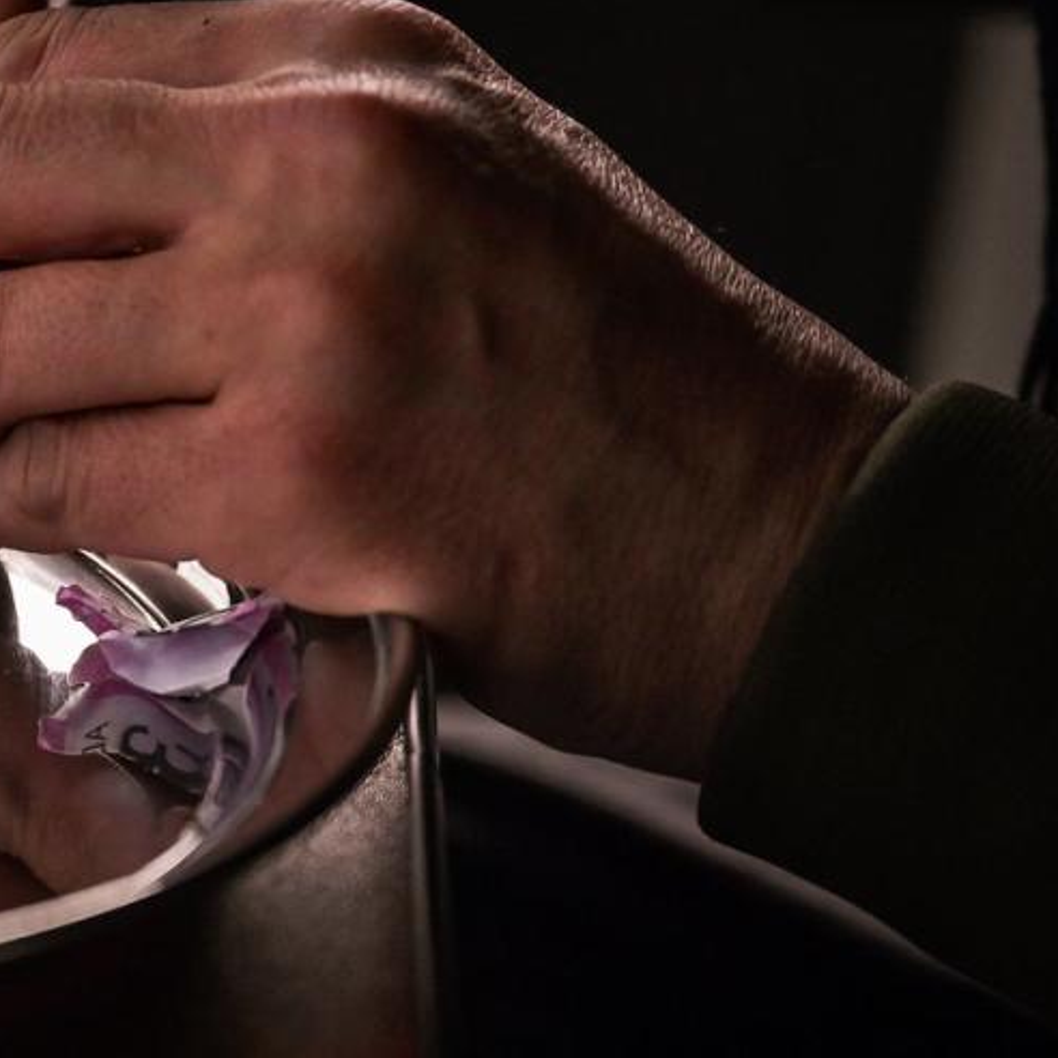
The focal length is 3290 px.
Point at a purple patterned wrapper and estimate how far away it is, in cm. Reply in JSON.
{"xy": [181, 695], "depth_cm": 51.1}
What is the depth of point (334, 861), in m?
0.468
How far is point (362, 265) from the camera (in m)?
0.531
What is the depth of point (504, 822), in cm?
59.6
